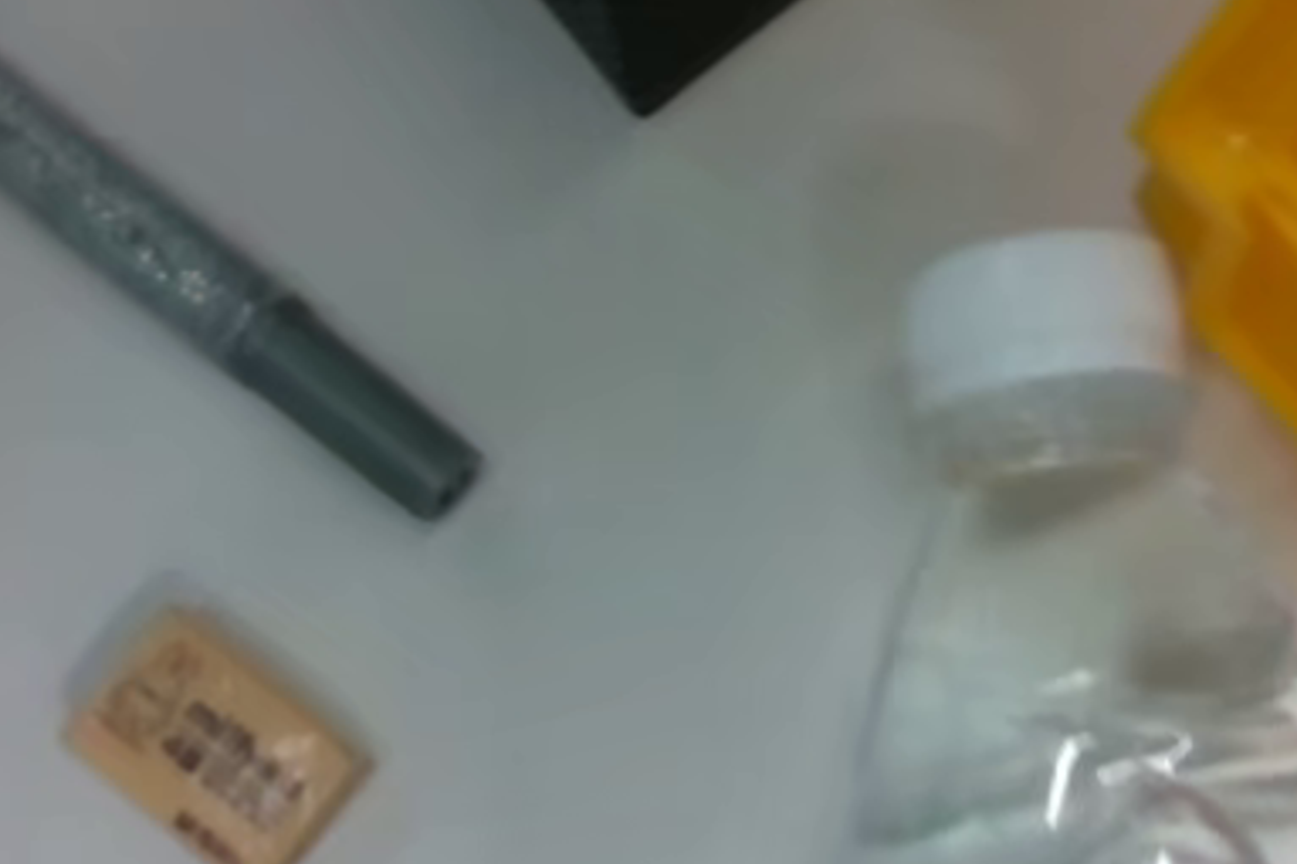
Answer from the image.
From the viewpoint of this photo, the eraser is twenty-five centimetres away.
